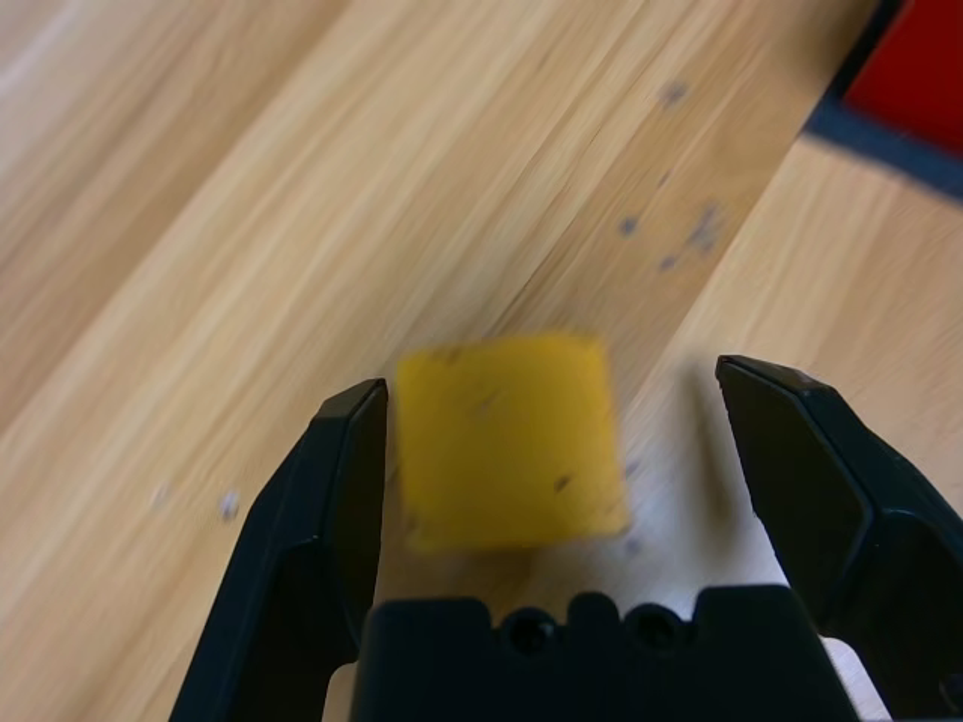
the yellow block @ column 506, row 421 est. width	5.0 cm
the yellow block @ column 506, row 421 observed depth	13.8 cm
